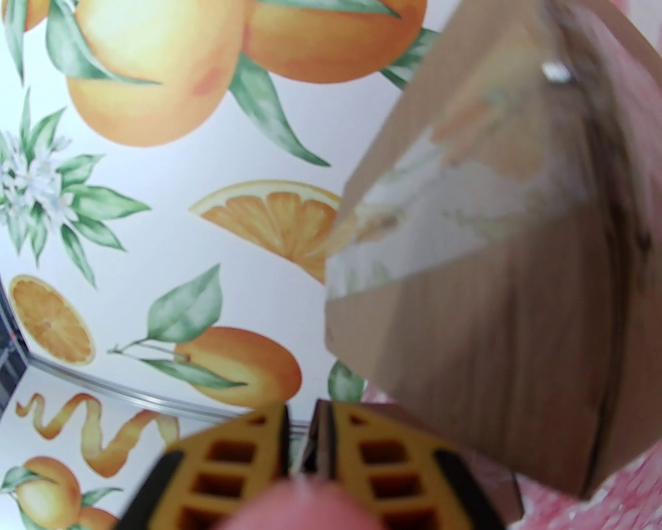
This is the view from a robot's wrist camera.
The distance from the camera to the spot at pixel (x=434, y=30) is 0.356 m.
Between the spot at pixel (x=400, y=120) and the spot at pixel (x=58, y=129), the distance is 0.550 m.
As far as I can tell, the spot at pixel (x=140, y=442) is 0.655 m from the camera.
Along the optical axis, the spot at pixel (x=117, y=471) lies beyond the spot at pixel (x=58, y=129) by 0.148 m.
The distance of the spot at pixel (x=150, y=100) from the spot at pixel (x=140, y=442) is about 0.748 m.
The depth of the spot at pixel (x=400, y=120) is 0.141 m.
